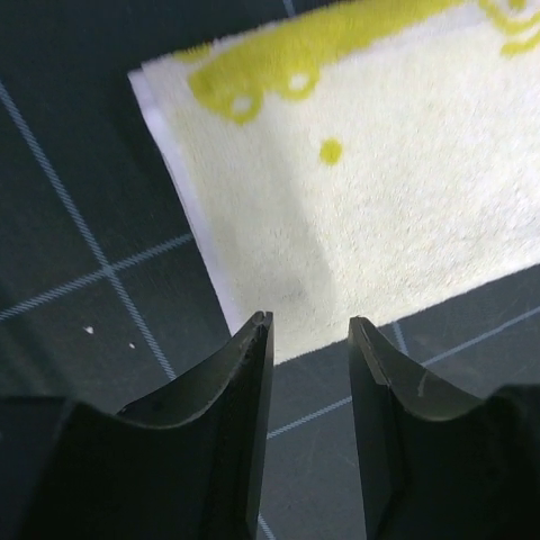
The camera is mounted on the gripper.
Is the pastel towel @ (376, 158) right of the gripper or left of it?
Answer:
Should be right.
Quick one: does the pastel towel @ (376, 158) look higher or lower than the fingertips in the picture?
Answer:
The pastel towel @ (376, 158) is higher in the picture.
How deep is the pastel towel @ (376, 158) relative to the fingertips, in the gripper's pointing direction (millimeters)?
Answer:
About 59 mm.
